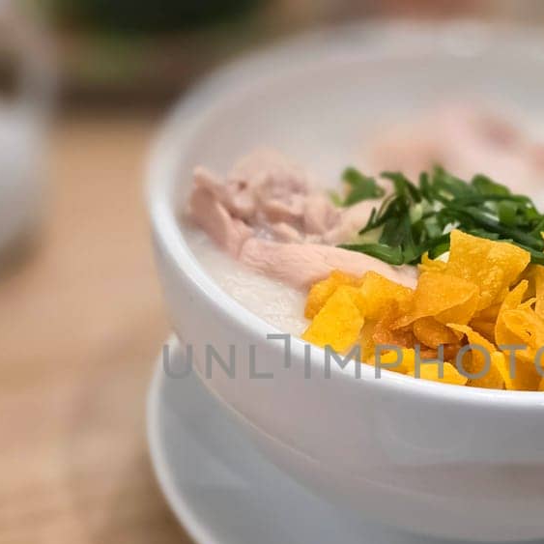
From where the picture was taken, the shredded chicken located at x=283, y=221 is about 35.9cm away.
Measured from the camera, pixel x=490, y=321 is 33.2cm away.
Looking through the camera, pixel x=158, y=534 is about 38.9cm away.
The camera's distance to pixel x=218, y=494 comes out to 36.8cm.
The camera depth at pixel x=458, y=332 is 32.8cm.
In the real scene, pixel x=158, y=534 and the shredded chicken located at x=283, y=221 are separated by 9.1cm, point to point.
